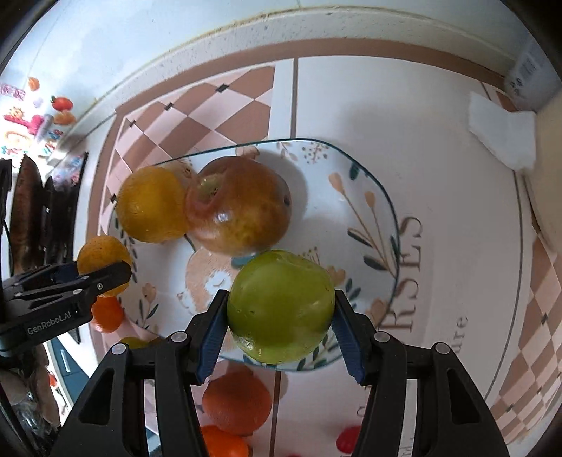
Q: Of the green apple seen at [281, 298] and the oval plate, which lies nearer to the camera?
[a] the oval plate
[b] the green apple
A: [b] the green apple
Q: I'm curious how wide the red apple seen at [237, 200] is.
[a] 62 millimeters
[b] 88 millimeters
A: [a] 62 millimeters
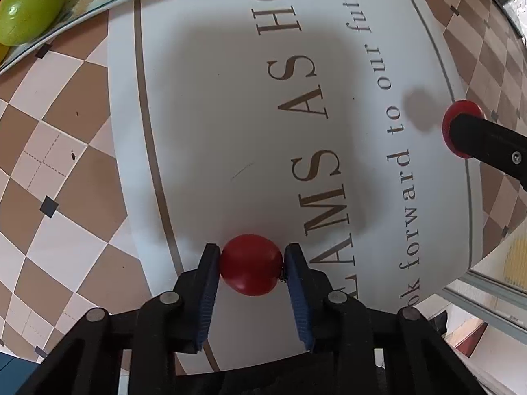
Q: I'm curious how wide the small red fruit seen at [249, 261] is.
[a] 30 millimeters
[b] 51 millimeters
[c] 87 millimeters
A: [a] 30 millimeters
